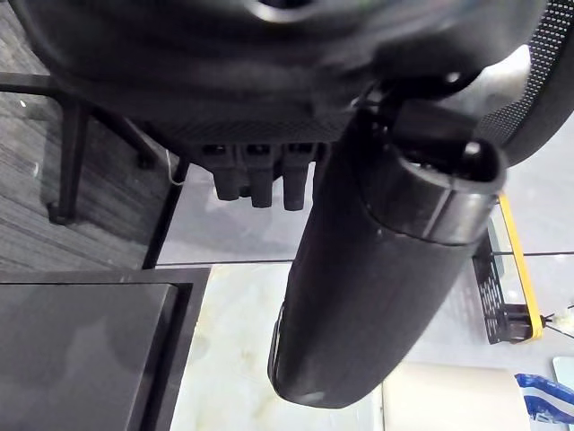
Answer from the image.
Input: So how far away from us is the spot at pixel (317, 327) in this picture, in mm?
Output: 76
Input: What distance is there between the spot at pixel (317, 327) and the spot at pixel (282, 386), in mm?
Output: 35
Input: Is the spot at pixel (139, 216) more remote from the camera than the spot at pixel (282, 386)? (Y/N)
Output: Y
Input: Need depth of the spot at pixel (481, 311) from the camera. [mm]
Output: 596
